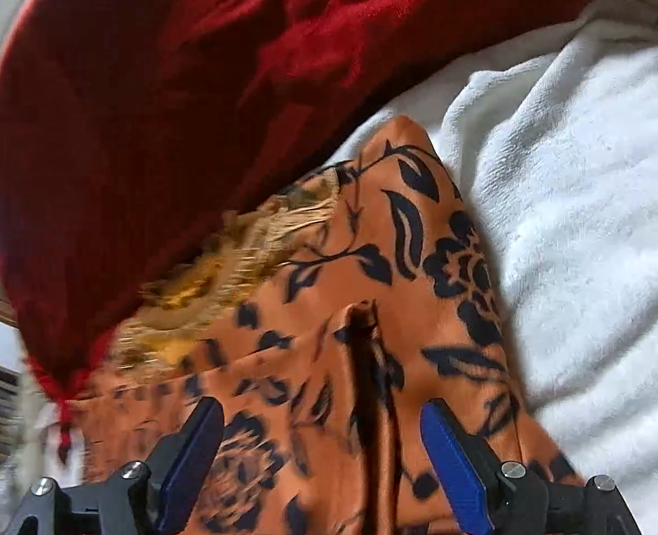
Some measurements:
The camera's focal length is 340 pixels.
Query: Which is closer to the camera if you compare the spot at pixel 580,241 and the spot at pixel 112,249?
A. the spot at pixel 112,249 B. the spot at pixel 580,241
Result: B. the spot at pixel 580,241
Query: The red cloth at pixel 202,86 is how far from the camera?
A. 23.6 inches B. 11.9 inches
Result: B. 11.9 inches
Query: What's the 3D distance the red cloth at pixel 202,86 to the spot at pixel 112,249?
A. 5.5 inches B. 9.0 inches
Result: B. 9.0 inches
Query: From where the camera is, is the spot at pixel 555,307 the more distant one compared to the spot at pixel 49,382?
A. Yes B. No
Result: B. No
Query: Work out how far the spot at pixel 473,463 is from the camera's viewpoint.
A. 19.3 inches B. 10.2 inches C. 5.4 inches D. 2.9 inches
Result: D. 2.9 inches
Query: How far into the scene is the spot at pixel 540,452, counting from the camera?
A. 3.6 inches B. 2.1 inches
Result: A. 3.6 inches
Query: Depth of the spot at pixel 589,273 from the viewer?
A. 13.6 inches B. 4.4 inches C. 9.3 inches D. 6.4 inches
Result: B. 4.4 inches
